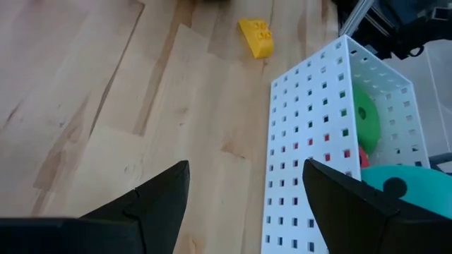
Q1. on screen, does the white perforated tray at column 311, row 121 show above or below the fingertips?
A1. The white perforated tray at column 311, row 121 appears above the fingertips in the photo.

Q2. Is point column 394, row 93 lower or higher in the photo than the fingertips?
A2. In the photo, point column 394, row 93 appears higher than the fingertips.

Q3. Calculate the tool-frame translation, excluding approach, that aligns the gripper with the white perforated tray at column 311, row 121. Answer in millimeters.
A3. The alignment correction needed for the white perforated tray at column 311, row 121 in the gripper frame is 80 millimeters to the right and 20 millimeters down.

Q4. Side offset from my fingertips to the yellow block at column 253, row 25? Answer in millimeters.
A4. In the left-right direction, the yellow block at column 253, row 25 is displaced from the claw by 25 millimeters to the right.

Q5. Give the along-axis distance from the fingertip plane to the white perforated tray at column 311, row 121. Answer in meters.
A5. The forward distance from the fingertips along the gripper's axis to the white perforated tray at column 311, row 121 is 0.139 meters.

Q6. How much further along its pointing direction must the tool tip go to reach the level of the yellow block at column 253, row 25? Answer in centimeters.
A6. The along-axis distance from the fingertips to the yellow block at column 253, row 25 works out to 26.1 centimeters.

